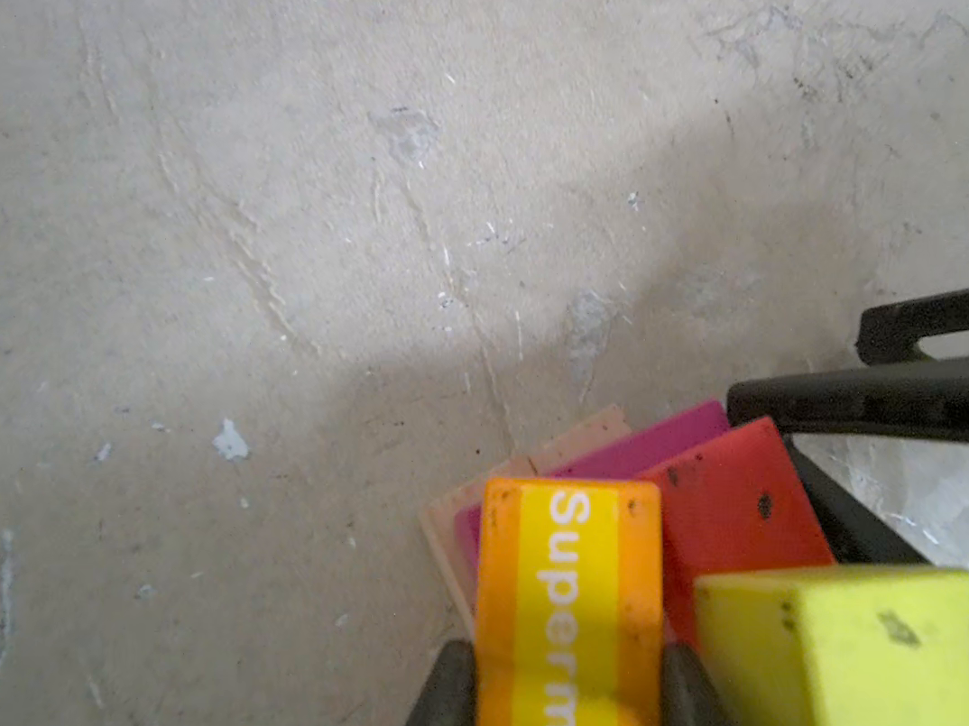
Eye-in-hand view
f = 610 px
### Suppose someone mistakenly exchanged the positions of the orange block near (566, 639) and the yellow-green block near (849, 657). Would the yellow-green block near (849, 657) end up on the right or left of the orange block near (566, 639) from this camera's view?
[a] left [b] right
a

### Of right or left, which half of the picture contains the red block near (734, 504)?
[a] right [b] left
a

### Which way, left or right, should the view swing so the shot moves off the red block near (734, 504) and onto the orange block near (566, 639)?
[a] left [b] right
a

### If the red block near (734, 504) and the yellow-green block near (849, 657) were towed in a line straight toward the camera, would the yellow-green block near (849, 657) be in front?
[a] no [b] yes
b

